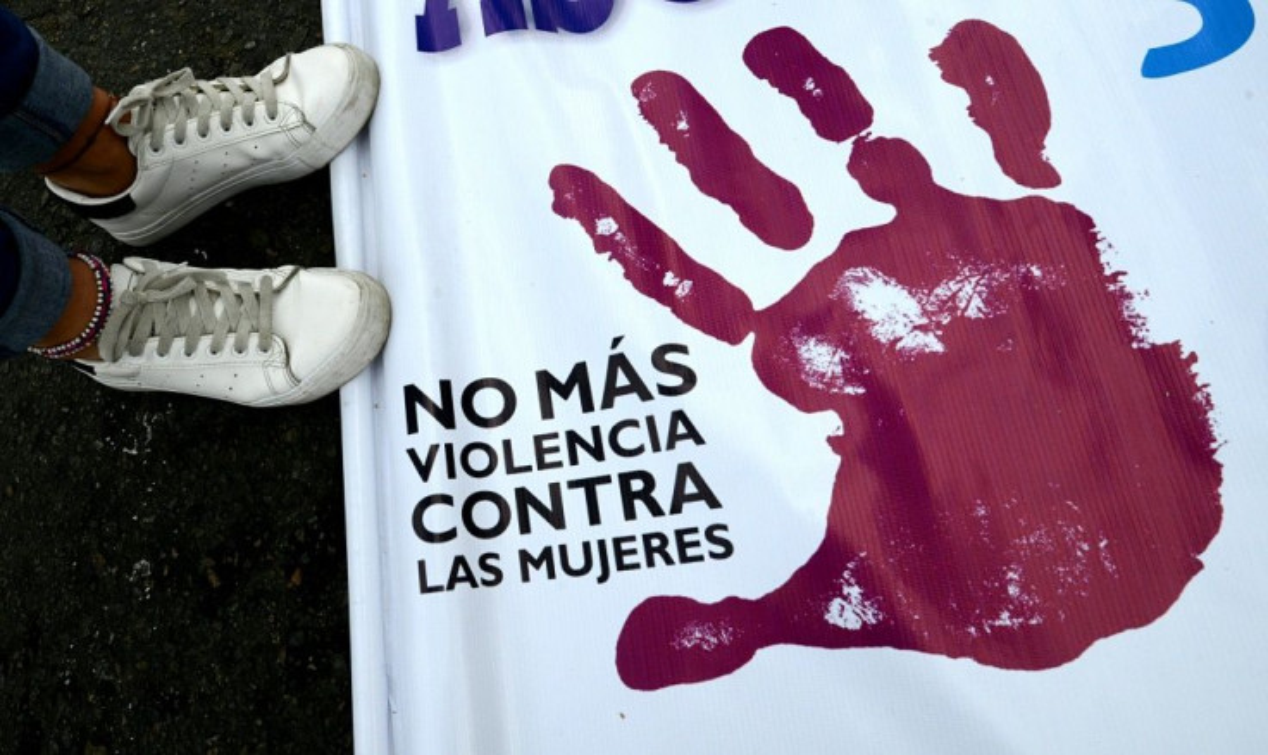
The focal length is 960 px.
the white sneaker at <228, 138> estimated length (centimeters): 26.4
grip width for the white sneaker at <228, 138> (centimeters): 10.5
object length the beaded ankle bracelet at <93, 321> (centimeters): 7.2
